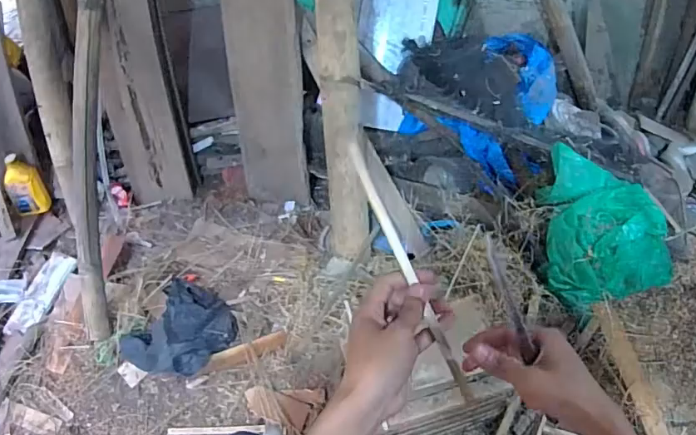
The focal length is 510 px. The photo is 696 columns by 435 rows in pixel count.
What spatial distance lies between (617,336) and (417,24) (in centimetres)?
93.4

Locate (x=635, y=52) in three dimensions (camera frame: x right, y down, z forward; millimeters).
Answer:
(960, -556, 1464)

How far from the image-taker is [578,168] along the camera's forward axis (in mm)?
1063

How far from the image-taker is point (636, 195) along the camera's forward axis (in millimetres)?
1034

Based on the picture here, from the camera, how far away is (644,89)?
155.9cm

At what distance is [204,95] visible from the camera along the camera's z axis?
4.571 ft

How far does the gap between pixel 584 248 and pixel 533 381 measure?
28.39 inches

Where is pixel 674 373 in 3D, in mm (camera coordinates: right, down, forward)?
(692, 333, 894)

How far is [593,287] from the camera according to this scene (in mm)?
985

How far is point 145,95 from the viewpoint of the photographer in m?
1.184

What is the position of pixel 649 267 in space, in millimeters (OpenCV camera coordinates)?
(658, 111, 979)

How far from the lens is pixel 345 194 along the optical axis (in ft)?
3.562

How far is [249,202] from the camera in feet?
4.427

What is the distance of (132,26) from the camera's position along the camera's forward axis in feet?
3.536
